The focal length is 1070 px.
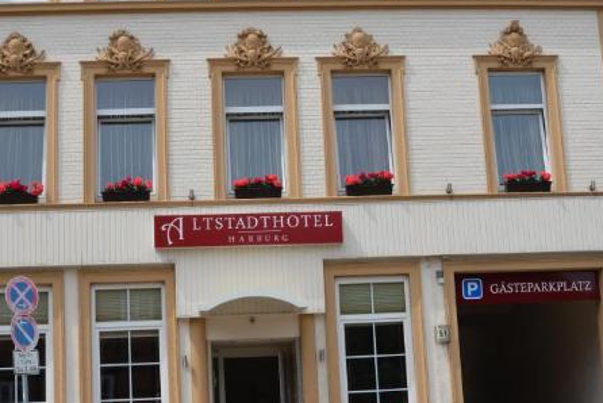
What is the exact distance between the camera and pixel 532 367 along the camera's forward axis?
72.2 feet

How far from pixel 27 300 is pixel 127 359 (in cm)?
410

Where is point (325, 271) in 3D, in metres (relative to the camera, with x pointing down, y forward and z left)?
(1.18, 18.12, -0.40)

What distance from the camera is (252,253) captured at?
18.0 metres

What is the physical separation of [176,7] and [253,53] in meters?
1.59

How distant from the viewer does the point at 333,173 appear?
60.9 feet

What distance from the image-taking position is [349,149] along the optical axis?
744 inches

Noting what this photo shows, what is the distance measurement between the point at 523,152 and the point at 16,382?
9.58 m

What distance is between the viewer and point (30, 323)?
45.6 feet

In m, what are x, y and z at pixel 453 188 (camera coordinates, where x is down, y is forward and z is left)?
(-0.22, 18.62, -2.64)

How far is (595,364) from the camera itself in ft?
62.9

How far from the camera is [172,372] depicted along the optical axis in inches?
698

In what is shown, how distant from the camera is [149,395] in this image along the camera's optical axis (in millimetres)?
17763

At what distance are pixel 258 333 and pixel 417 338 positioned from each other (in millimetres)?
2673

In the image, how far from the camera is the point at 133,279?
1792cm

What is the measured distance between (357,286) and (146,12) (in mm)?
6028

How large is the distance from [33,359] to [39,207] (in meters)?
4.52

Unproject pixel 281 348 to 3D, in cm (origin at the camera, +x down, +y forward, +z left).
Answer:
(255, 1865, 34)
